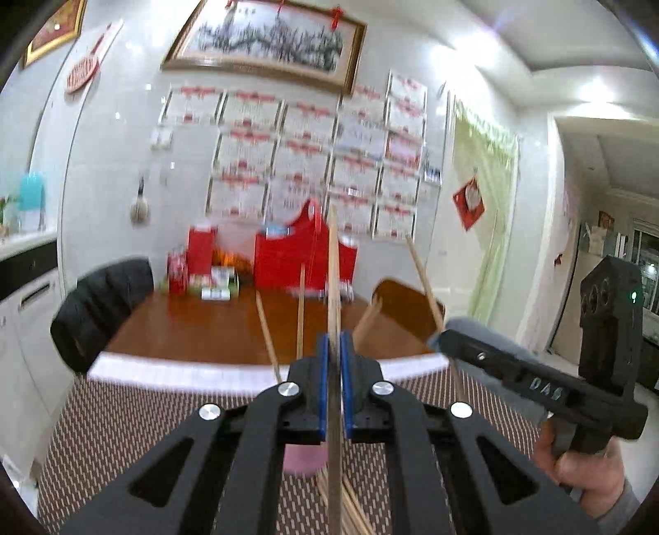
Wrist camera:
The photo places the wooden tabletop at (198, 325) at a depth of 1.9 feet.
Measured from the camera, the pink cup at (303, 459) is 0.8 feet away.
The distance between the camera and the point at (384, 238) comes out to 4.4 feet.
The distance between the camera and the wooden chopstick at (334, 264) comes out to 0.5 feet.
Measured in 3D, the distance from the point at (408, 233) to the wooden tabletop at (198, 325) is 3.9 feet.
Looking through the camera, the point at (408, 233) is about 4.6 feet away.
The actual distance between the wooden chopstick at (334, 264) and the pink cup at (303, 459) is close to 0.8 feet.
